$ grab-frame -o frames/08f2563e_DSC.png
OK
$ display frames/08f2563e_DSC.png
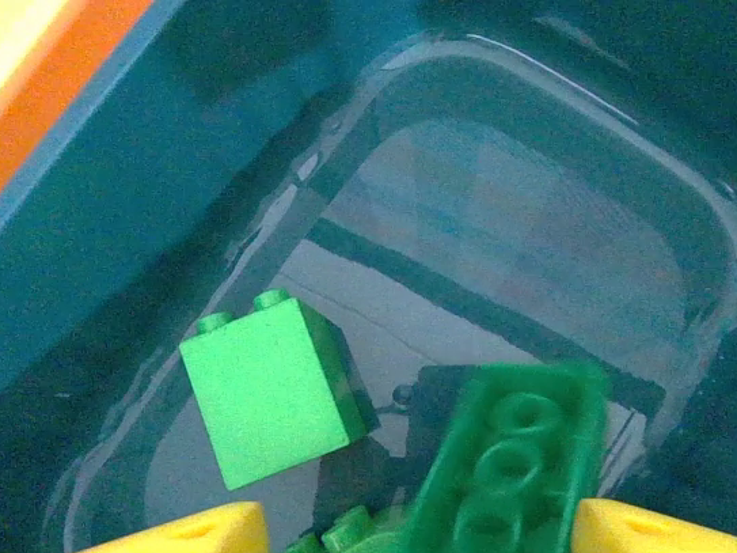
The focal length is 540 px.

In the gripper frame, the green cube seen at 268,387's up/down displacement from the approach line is 3 millimetres up.
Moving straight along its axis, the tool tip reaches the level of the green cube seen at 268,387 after 41 millimetres.
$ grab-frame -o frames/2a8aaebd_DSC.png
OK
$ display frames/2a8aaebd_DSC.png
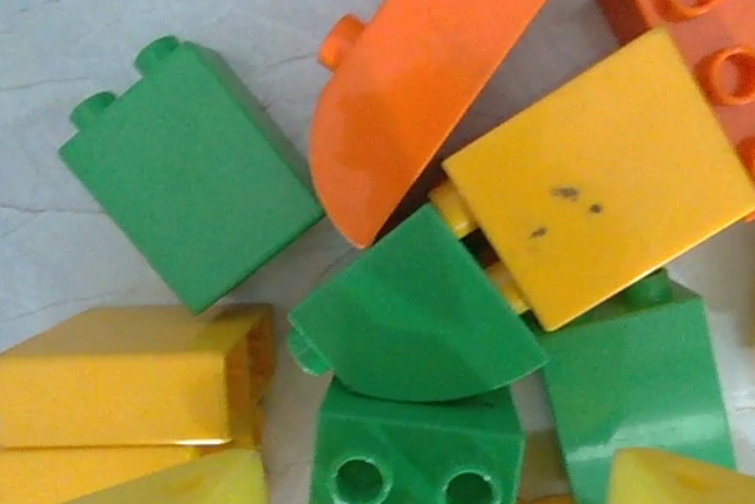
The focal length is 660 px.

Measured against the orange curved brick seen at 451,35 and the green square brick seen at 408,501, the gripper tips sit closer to the green square brick.
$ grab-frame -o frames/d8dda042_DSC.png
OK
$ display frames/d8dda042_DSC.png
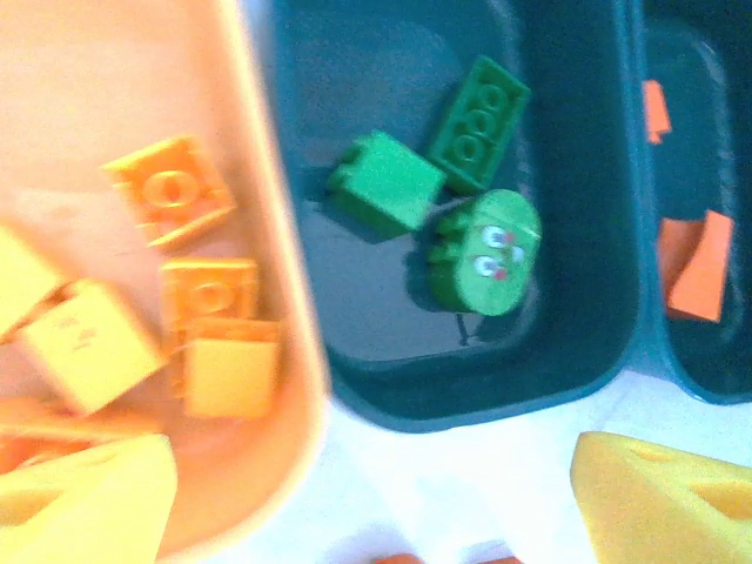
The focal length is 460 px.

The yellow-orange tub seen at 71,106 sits 198 millimetres from the gripper's fingertips.
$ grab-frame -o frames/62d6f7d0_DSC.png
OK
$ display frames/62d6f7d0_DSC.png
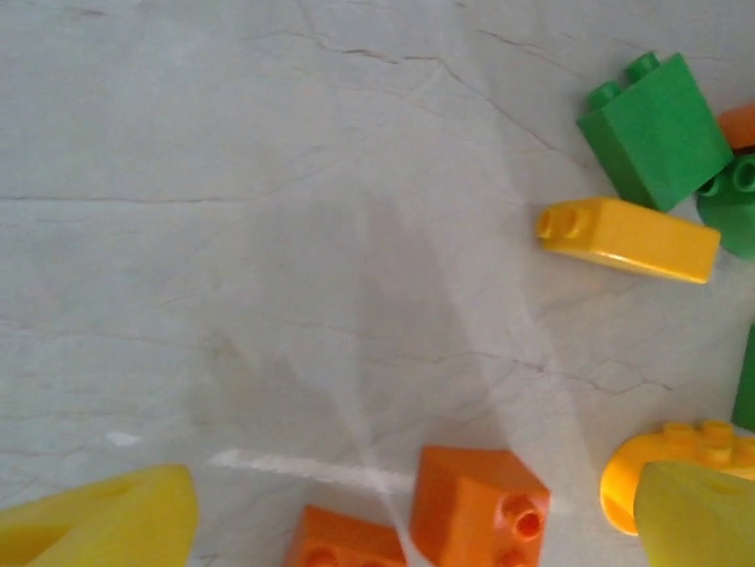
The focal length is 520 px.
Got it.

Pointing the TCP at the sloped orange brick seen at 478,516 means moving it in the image down.
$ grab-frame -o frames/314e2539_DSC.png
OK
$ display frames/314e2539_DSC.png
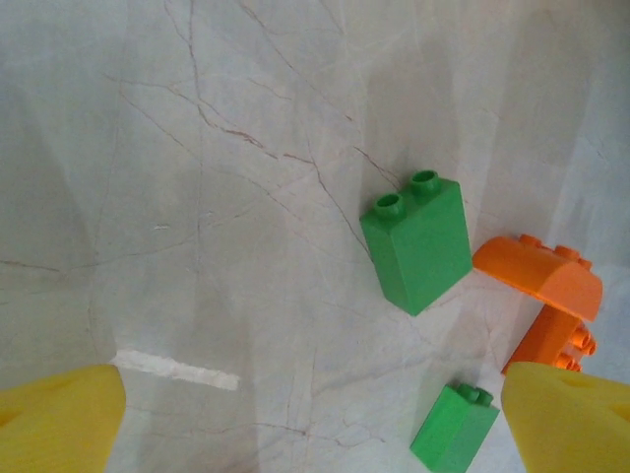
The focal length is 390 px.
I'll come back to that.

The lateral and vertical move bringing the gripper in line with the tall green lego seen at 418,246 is 35 millimetres right and 15 millimetres up.
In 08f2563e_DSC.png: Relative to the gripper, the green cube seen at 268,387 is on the left.
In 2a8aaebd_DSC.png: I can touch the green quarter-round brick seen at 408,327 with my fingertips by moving 4 millimetres left, 16 millimetres up and 16 millimetres forward.
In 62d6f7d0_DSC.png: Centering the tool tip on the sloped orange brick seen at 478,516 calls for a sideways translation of 18 millimetres right.
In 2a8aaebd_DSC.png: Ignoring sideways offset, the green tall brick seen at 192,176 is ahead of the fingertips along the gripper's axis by 39 millimetres.
